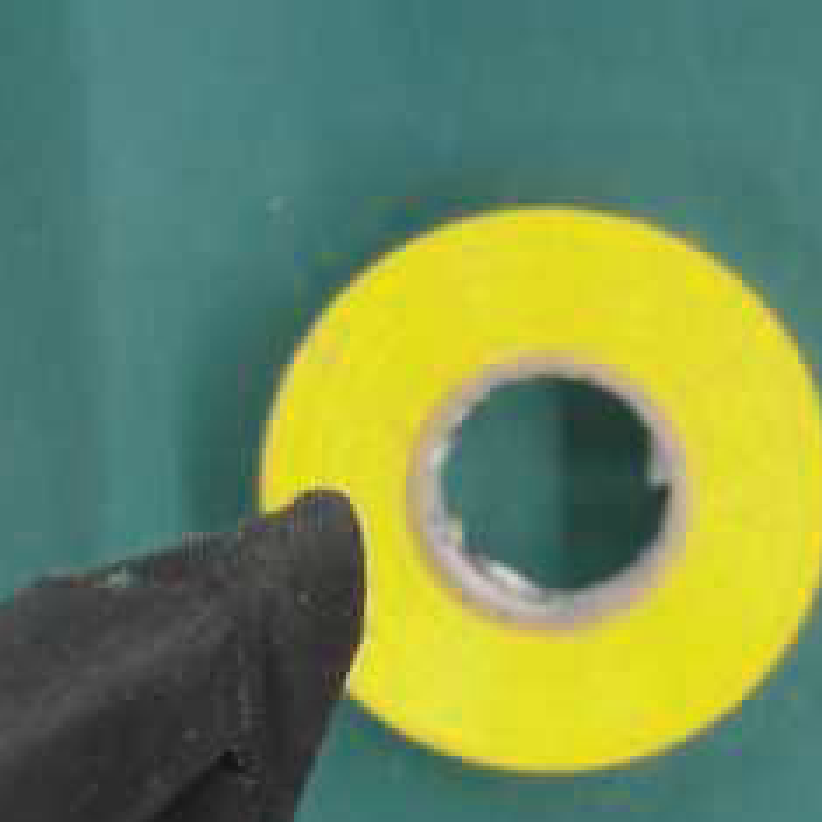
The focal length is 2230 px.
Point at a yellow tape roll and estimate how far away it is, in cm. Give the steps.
Pixel: (498, 669)
Edges: (439, 228), (676, 739)
Size in pixels = √((676 - 439)² + (739 - 228)²) = 563 px
Actual size ≈ 7.5 cm
Distance = focal length × actual size / size in pixels = 2230 × 7.5 / 563 = 29.7 cm
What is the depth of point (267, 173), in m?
0.308
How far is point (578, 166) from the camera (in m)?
0.309
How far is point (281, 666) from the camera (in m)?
0.148
